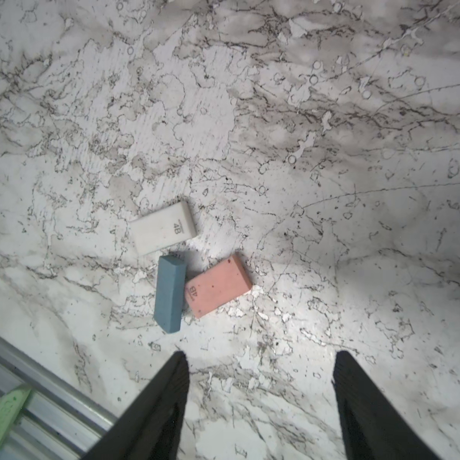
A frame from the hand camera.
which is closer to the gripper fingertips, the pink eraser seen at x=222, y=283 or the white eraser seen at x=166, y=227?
pink eraser
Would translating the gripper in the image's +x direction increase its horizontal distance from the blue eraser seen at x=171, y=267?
yes
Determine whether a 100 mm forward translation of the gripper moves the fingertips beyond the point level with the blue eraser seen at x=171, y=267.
yes
